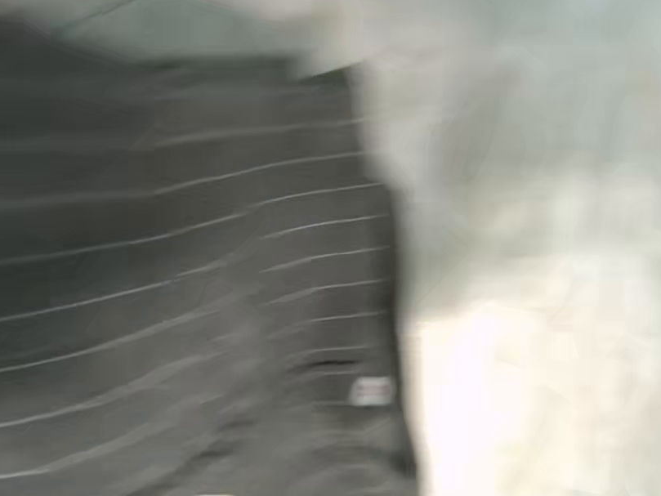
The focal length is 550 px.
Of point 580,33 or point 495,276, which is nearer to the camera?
point 495,276

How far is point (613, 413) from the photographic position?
392 mm

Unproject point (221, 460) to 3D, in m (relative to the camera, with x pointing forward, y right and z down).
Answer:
(0.191, -0.037, 0.069)

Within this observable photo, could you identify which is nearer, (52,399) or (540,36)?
(52,399)

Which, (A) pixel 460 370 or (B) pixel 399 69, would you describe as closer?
(B) pixel 399 69

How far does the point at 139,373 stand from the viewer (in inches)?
6.57

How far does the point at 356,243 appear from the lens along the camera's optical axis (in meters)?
0.260

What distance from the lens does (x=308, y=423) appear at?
8.69 inches

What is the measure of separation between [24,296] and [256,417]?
8.7 centimetres

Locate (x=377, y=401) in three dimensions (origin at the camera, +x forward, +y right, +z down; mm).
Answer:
(251, 22, 66)

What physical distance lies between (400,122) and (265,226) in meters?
0.103

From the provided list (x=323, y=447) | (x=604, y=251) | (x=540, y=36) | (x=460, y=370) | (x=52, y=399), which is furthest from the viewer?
(x=604, y=251)

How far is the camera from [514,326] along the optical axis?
331mm

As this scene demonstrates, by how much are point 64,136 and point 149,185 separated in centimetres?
2.7

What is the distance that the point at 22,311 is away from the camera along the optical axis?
15.3cm

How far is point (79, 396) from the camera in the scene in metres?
0.159

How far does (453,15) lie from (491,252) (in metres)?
0.127

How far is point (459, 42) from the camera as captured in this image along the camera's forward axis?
1.000 ft

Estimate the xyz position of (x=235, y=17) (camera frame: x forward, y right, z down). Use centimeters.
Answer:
(23.4, -3.9, -9.0)

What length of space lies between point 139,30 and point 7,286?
0.107 meters

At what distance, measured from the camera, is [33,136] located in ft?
0.537

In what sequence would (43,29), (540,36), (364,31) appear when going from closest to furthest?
(43,29) → (364,31) → (540,36)

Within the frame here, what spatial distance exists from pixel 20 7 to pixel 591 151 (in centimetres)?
33.9
